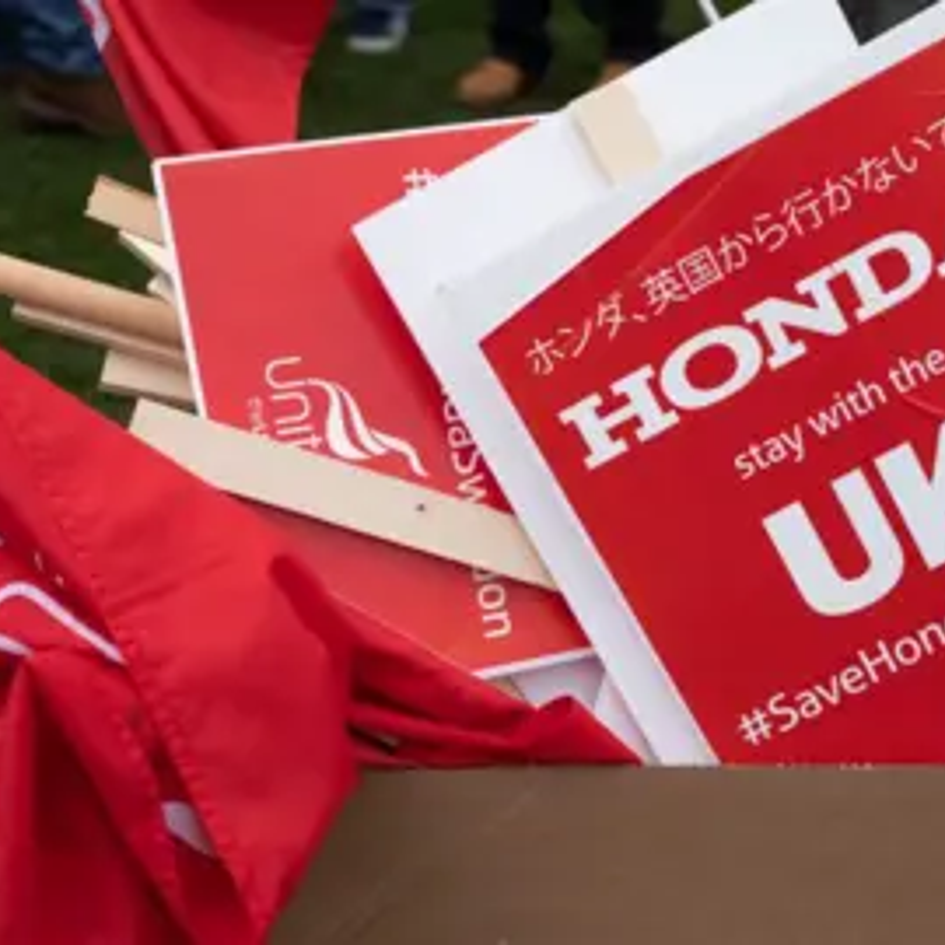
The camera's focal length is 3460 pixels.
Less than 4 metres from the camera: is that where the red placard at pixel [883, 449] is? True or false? True
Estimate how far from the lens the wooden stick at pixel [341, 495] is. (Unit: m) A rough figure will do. It's about 2.60 metres away.
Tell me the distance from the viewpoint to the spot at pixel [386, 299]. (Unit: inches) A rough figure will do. The depth is 106 inches.
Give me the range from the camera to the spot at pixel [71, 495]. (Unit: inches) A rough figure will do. About 92 inches from the camera.
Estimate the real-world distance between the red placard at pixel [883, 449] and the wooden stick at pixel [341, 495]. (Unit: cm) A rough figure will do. The distance is about 41 centimetres.
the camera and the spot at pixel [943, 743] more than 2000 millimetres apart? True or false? True
